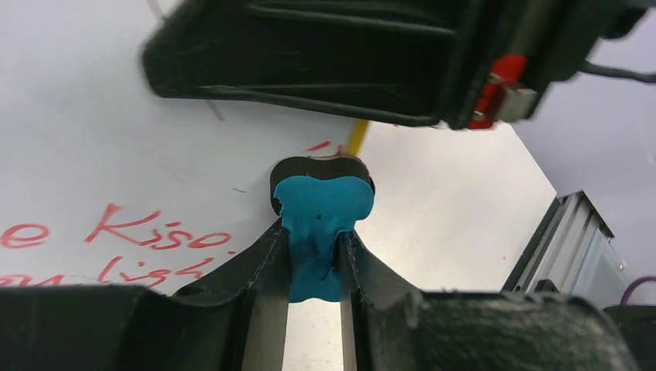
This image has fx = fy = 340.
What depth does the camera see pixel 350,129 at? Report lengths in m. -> Somewhere near 0.115 metres.
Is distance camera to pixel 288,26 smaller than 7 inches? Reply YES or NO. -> YES
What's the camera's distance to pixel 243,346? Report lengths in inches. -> It's 2.6 inches away.
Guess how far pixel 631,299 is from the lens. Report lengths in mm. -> Around 518 millimetres.
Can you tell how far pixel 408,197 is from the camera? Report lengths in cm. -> Pixel 408,197 sits about 36.2 centimetres away.
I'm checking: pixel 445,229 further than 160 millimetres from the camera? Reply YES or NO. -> YES
